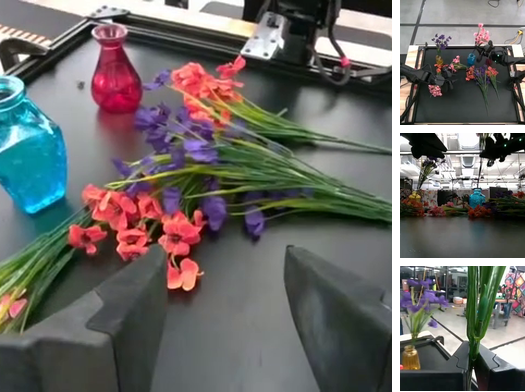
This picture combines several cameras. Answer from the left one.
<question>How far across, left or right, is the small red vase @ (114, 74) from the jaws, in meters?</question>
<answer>left 0.116 m</answer>
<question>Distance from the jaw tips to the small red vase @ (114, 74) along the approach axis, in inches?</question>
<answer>15.1 in</answer>
